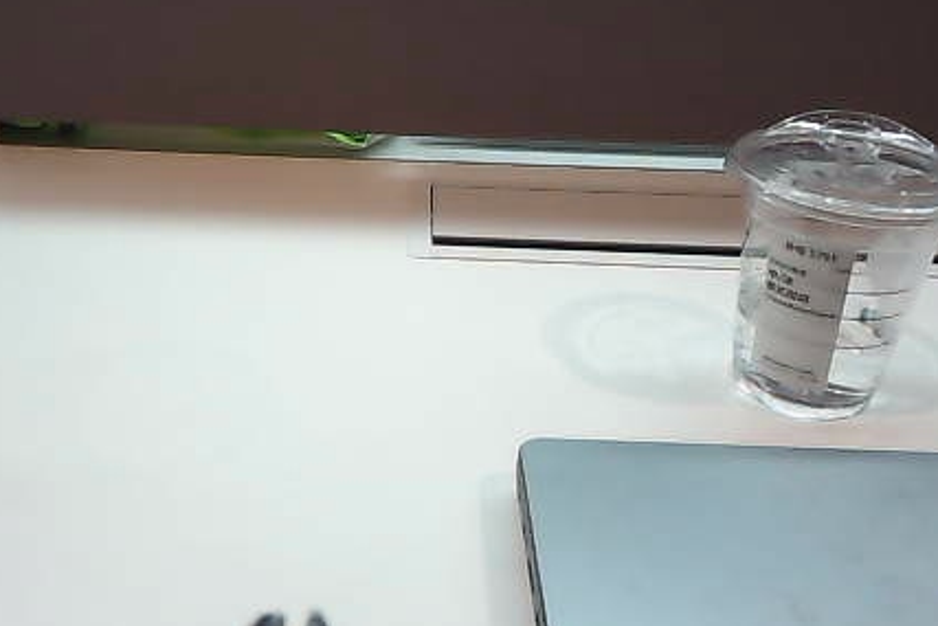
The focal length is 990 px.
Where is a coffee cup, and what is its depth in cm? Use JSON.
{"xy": [844, 264], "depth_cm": 38.7}
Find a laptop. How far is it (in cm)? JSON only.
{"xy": [811, 607], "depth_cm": 30.2}
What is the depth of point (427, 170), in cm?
68.2
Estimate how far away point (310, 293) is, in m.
0.518
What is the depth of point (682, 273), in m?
0.549
